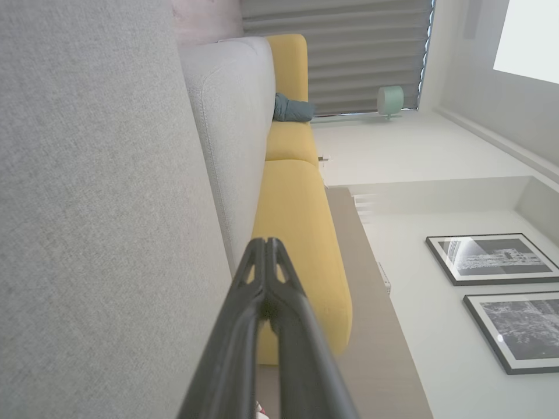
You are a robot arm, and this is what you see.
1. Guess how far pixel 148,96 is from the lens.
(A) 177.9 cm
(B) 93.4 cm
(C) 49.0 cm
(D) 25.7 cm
D
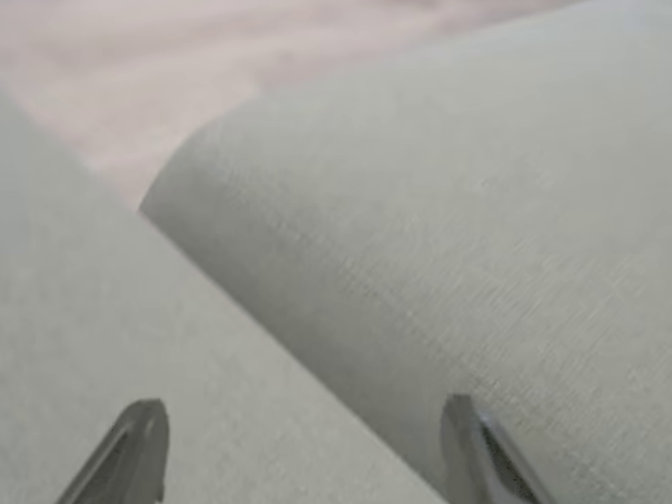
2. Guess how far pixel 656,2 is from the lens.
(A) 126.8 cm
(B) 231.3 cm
A
